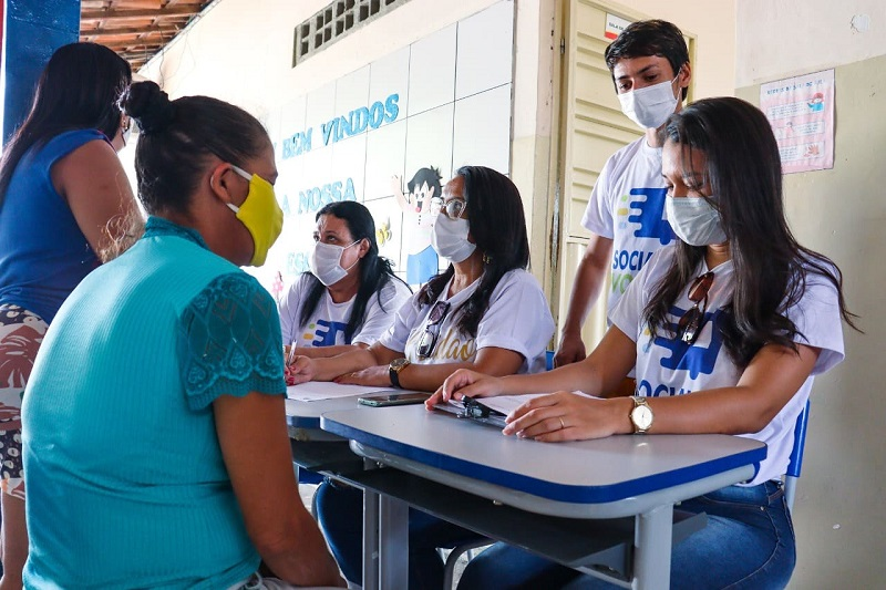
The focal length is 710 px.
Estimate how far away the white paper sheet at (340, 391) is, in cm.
174.6
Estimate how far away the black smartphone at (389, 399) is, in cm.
150.7
